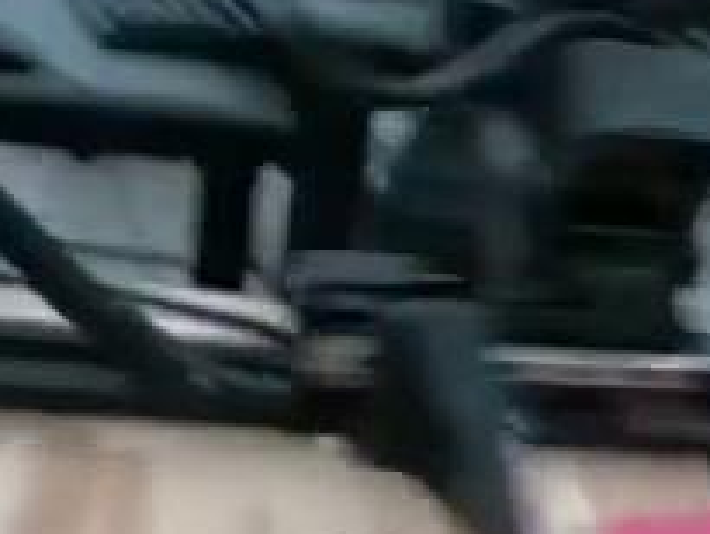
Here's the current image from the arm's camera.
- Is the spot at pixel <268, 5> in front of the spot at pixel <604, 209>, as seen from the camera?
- No.
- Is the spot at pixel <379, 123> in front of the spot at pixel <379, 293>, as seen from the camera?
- No.
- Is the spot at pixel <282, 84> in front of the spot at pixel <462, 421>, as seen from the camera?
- No.
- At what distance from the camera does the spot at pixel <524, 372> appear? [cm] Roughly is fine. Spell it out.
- Thirty-one centimetres.
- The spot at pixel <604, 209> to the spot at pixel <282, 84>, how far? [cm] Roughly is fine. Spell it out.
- Eighty-one centimetres.
